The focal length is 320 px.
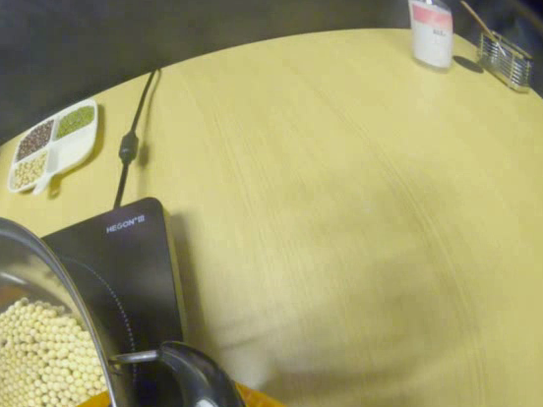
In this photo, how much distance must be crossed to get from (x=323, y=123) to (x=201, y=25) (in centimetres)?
25.6

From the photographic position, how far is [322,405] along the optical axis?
0.600ft

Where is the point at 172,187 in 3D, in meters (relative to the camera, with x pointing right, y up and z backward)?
(-0.098, 0.020, -0.307)

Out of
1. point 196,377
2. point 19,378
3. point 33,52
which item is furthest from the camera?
point 33,52

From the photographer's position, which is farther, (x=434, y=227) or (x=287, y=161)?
(x=287, y=161)

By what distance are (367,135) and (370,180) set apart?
0.217ft

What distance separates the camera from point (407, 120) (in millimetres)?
332

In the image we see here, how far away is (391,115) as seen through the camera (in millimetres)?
337

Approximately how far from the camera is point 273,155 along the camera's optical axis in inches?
12.38

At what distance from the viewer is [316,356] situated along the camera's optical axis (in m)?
0.206

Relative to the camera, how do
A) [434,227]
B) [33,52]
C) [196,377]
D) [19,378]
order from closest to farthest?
[196,377], [19,378], [434,227], [33,52]

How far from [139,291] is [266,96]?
0.295 m

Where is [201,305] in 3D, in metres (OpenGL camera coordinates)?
(-0.054, -0.092, -0.236)

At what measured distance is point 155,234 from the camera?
212mm

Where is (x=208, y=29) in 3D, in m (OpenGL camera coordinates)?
(-0.066, 0.306, -0.409)

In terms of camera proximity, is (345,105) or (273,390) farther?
(345,105)

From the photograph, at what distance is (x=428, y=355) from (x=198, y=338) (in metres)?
0.186

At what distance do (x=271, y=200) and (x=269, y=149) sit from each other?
0.222 ft

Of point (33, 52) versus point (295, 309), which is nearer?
point (295, 309)

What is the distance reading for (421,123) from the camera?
32.8 centimetres

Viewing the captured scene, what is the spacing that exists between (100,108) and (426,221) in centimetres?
44.4

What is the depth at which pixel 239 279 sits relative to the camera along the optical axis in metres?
0.245

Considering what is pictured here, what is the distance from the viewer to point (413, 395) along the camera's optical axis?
180 mm
